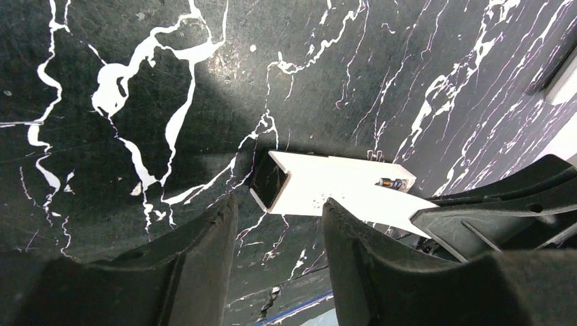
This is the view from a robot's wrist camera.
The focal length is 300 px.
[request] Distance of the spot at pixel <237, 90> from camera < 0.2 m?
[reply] yes
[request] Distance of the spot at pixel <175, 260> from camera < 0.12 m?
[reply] yes
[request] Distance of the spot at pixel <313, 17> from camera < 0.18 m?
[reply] yes
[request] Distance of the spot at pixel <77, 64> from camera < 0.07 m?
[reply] no
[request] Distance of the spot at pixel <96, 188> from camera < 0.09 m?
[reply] no
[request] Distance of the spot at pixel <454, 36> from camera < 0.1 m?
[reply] no
